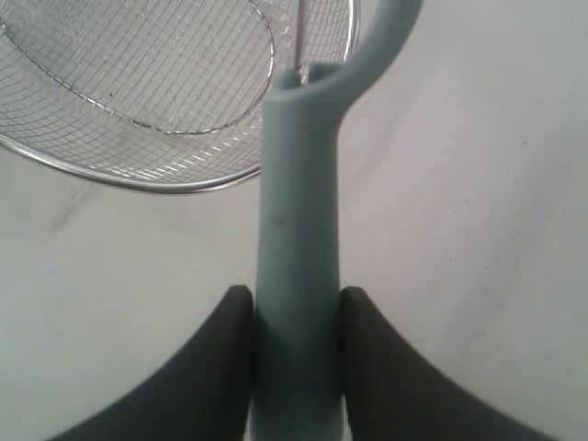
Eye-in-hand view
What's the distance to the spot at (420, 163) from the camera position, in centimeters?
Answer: 29.5 cm.
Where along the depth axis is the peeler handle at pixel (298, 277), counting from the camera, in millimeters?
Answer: 100 mm.
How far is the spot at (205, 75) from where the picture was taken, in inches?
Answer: 11.8 in.
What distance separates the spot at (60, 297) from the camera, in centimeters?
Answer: 28.8 cm.
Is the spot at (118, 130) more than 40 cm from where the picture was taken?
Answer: No.
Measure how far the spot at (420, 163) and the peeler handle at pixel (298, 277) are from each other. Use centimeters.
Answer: 21.5 cm.
